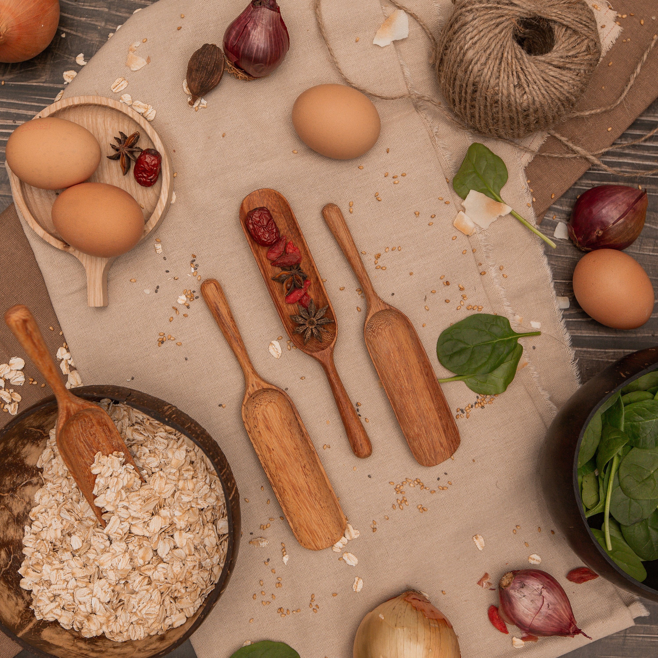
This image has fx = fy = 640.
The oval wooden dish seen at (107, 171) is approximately 11 centimeters in width.
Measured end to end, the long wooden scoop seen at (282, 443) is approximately 19 centimeters.
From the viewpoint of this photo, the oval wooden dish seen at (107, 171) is 42 centimeters away.
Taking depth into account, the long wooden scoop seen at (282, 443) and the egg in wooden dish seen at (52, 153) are 23 centimeters apart.
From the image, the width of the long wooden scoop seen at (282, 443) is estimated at 4 centimeters.
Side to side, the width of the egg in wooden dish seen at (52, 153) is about 4 centimeters.
